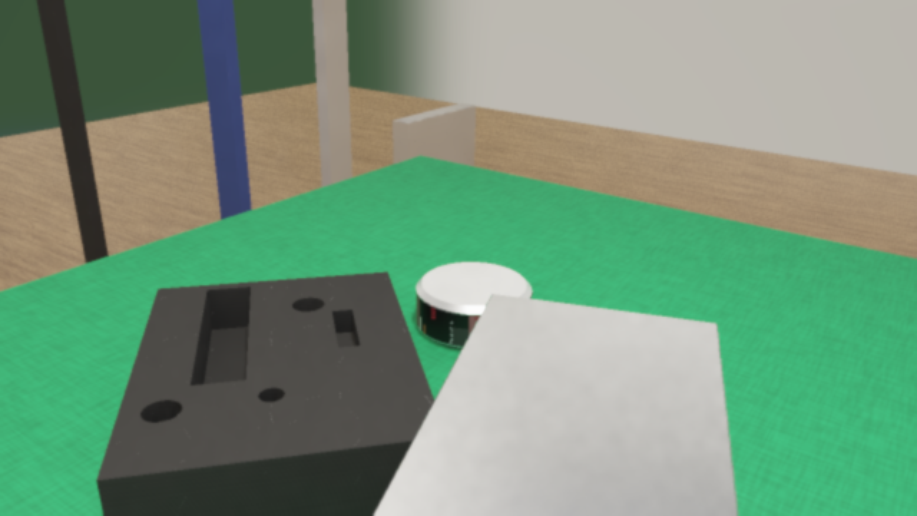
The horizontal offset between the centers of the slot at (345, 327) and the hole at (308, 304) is 4.2 cm.
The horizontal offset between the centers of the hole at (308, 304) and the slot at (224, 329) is 5.7 cm.
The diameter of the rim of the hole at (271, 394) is 1.3 cm.
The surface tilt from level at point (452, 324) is 90 degrees.
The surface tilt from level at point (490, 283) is 0 degrees.
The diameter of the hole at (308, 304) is 2.1 cm.
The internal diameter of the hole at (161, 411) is 2.0 cm.
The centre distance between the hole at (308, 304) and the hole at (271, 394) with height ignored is 10.6 cm.
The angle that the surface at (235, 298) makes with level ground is 90 degrees.
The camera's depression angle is 23 degrees.
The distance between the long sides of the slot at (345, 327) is 1.3 cm.
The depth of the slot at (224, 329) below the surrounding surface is 3.0 cm.
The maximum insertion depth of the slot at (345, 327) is 1.6 cm.
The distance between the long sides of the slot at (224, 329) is 2.8 cm.
